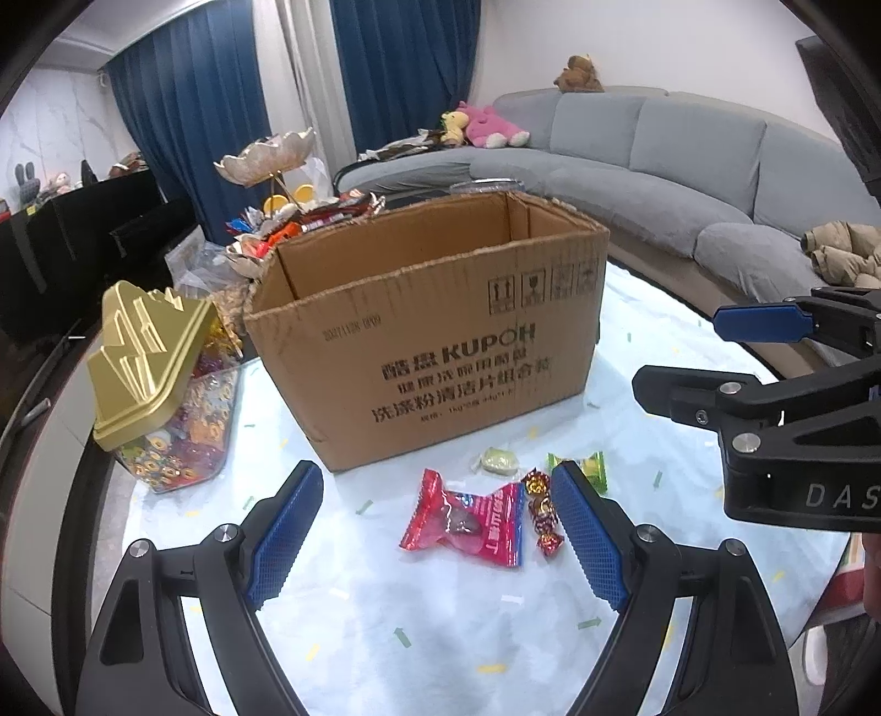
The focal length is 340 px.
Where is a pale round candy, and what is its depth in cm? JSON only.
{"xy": [500, 461], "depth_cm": 24.1}
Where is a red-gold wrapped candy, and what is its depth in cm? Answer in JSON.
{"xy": [543, 518], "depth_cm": 19.4}
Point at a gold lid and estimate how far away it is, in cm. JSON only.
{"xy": [160, 379], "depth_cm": 22.0}
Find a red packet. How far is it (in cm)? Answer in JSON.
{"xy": [468, 522], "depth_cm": 19.1}
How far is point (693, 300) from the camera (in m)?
0.782
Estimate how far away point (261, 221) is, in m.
0.783
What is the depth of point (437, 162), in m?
1.667
